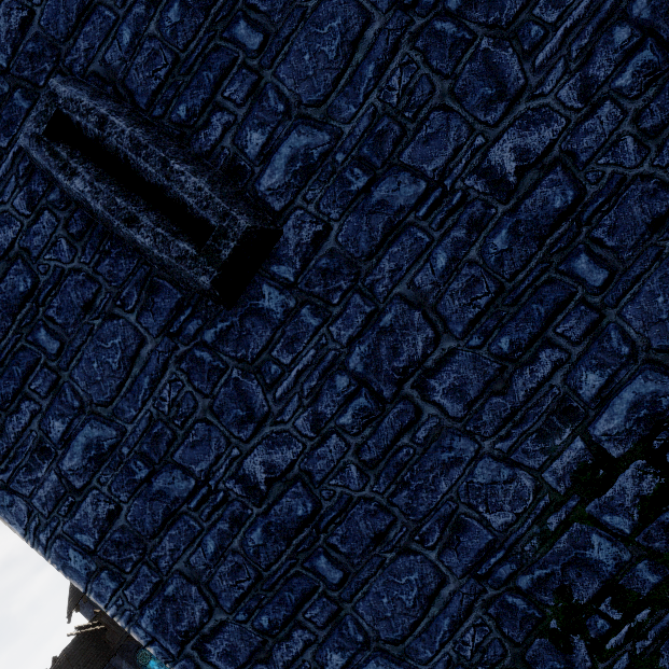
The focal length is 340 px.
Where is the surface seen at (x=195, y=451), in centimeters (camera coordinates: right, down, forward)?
(-136, 115, 339)

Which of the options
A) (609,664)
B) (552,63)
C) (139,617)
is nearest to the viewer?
(552,63)

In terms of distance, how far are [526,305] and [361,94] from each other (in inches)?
89.7

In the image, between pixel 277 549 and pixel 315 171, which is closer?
pixel 315 171

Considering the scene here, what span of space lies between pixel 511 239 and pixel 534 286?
1.42ft

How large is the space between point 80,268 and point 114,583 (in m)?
3.26

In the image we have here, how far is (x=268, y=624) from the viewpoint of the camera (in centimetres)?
341

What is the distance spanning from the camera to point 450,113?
2.86 meters

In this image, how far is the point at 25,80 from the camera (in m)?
3.36

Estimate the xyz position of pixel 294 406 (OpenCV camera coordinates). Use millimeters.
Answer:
(-372, 671, 3217)

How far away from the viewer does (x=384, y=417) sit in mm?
3109

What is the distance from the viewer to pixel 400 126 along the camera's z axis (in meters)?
2.92

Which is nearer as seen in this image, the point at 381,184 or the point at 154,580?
the point at 381,184

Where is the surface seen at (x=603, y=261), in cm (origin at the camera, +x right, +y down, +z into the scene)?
(217, -59, 278)

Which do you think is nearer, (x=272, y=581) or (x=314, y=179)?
(x=314, y=179)

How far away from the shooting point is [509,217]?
2852 mm

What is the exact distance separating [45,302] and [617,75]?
18.0 feet

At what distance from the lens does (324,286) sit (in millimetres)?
3101

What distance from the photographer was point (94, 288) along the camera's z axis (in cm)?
342

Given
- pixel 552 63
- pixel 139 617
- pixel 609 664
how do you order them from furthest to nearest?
pixel 139 617 → pixel 609 664 → pixel 552 63

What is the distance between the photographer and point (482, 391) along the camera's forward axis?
2.98 metres

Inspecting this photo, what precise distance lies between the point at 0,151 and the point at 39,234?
92 centimetres

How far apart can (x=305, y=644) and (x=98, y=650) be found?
35.6 m
